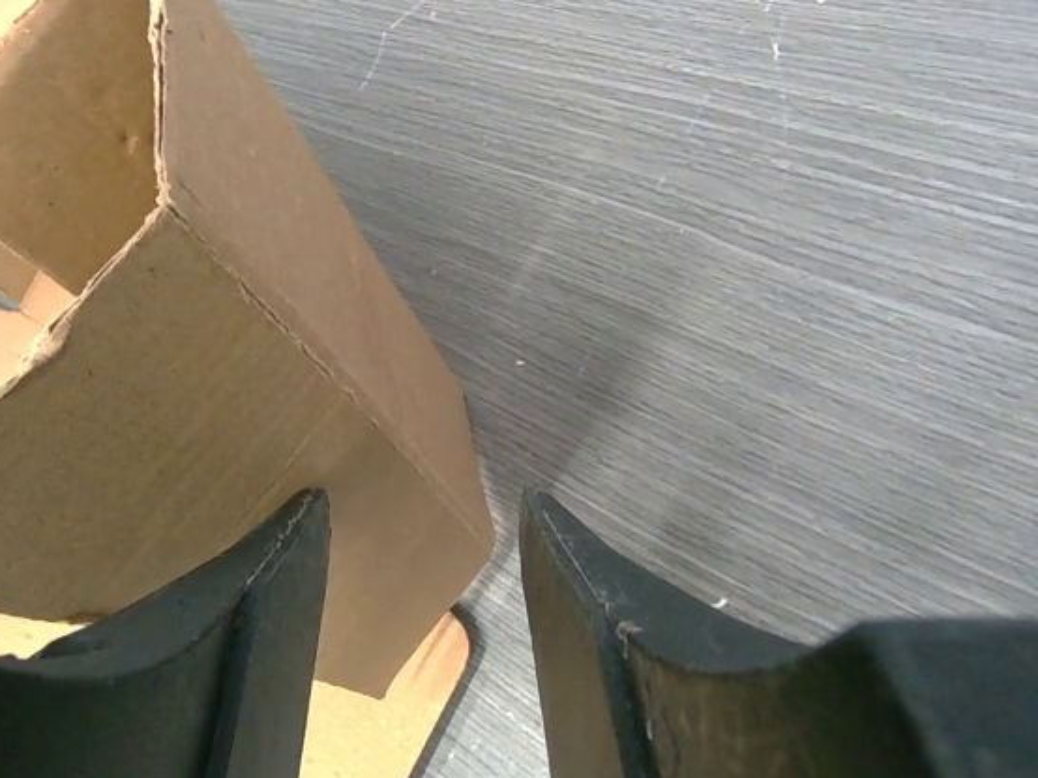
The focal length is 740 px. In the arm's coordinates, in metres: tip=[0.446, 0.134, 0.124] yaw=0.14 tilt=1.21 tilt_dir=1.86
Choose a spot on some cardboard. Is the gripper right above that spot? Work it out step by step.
Cardboard: at (70, 134)
Where the gripper would land: (543, 559)
Gap right in the image ≈ -0.050 m
Gap up in the image ≈ 0.065 m
Image right, in the arm's axes = (cos(yaw), sin(yaw)) = (cos(0.14), sin(0.14)) = (0.990, 0.140)
Image up, in the arm's axes = (-sin(yaw), cos(yaw)) = (-0.140, 0.990)
Move = gap right * image right + gap up * image up = -0.050 * (0.990, 0.140) + 0.065 * (-0.140, 0.990) = (-0.059, 0.057) m
New position = tip + move = (0.446, 0.134) + (-0.059, 0.057) = (0.387, 0.191) m
Length of the move = sqrt((-0.059)^2 + 0.057^2) = 0.082 m
Lined up (within 0.02 m)? 0.082 >= 0.02, so no
